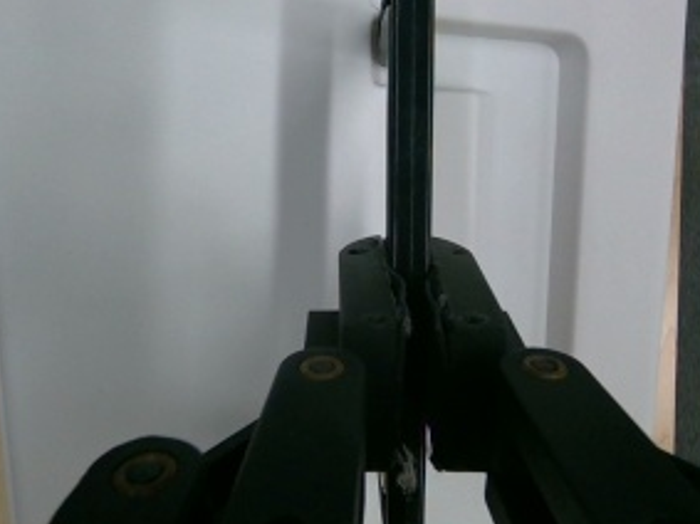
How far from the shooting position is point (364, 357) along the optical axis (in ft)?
0.256

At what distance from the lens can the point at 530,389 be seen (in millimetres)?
67

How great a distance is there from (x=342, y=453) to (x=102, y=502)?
0.079 ft

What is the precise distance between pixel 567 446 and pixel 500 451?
19 millimetres

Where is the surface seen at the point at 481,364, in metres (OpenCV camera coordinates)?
(0.019, 0.015, 0.077)

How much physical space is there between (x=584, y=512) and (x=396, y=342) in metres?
0.034

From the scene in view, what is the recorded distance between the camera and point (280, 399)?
2.60 inches

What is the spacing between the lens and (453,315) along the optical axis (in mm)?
80

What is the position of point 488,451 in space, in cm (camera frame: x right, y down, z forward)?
(2.1, 2.8, 8.0)

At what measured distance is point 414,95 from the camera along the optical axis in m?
0.088

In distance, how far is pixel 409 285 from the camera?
0.094m

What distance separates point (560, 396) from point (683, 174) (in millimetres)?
1303

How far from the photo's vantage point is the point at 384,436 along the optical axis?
7.9cm

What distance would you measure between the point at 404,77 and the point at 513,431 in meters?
0.057

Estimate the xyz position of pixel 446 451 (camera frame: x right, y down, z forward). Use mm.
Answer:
(14, 28, 81)

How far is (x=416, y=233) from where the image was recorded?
0.093 meters

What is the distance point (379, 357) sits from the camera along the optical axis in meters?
0.078

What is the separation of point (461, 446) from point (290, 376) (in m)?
0.029
